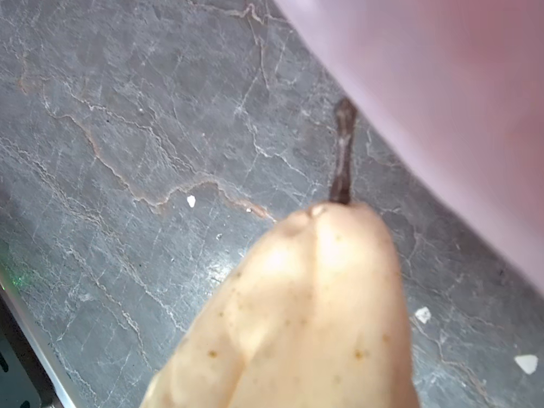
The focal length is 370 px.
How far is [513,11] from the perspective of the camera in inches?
6.92

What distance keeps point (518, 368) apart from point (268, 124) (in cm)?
17.0

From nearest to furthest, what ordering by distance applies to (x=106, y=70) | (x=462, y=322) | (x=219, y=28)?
(x=462, y=322) < (x=219, y=28) < (x=106, y=70)

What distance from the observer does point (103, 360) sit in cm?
24.5

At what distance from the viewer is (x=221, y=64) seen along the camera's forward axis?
223mm

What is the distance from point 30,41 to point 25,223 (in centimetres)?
12.4

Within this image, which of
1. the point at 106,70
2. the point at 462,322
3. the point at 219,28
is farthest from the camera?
the point at 106,70

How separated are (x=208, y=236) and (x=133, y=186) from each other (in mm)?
62

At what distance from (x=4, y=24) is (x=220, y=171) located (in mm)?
209

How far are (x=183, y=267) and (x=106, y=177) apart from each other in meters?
0.080

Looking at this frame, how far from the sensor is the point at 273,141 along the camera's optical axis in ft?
0.692

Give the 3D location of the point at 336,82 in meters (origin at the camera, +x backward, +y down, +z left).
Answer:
(-0.200, -0.061, -0.035)

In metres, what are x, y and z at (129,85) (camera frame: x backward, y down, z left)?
(-0.243, -0.072, 0.093)

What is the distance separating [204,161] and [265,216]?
5.0 cm

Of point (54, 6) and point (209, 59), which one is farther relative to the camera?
point (54, 6)

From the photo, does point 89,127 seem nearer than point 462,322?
No

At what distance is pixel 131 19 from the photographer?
24.4cm

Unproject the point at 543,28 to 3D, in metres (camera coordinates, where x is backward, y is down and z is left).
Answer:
(-0.172, -0.075, -0.124)

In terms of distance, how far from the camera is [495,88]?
17.7 centimetres

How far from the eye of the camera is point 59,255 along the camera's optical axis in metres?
0.259

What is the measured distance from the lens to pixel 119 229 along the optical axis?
24.3cm

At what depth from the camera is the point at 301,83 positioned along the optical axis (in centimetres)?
20.7

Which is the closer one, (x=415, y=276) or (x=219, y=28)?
(x=415, y=276)
